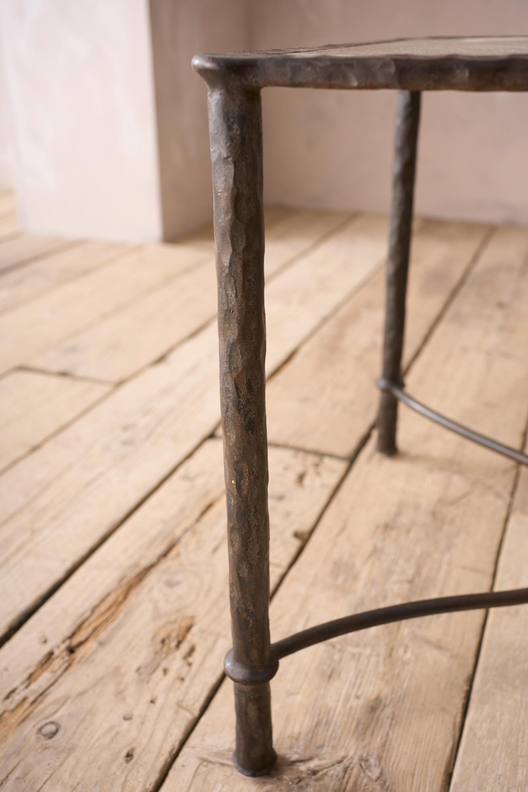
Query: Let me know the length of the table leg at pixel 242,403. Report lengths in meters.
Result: 0.400m.
